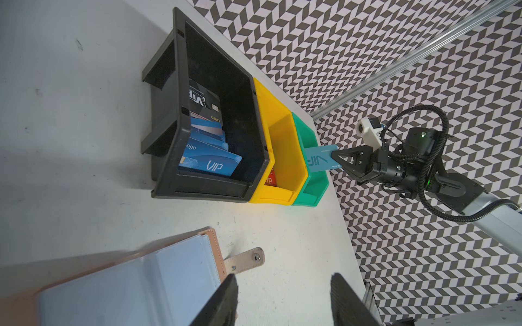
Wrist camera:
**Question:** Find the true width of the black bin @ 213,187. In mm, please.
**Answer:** I'd put it at 133 millimetres.

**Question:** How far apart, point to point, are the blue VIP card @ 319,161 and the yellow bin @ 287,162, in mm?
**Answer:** My estimate is 89 millimetres.

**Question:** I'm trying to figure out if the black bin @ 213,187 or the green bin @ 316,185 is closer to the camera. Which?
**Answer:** It looks like the black bin is nearer.

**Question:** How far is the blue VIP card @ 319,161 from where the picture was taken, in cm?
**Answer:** Somewhere near 41.7 centimetres.

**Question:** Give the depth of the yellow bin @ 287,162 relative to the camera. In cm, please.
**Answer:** It's 37.3 centimetres away.

